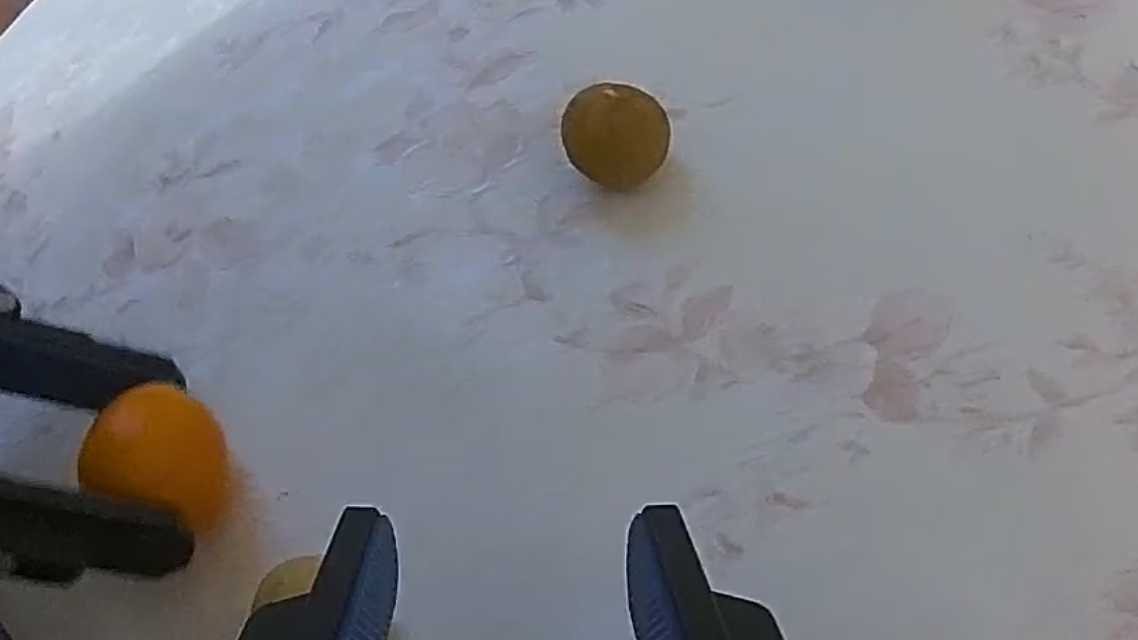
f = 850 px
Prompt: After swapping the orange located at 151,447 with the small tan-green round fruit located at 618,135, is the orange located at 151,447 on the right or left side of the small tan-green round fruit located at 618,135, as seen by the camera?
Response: right

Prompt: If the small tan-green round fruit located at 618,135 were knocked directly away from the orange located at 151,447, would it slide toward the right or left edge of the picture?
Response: right

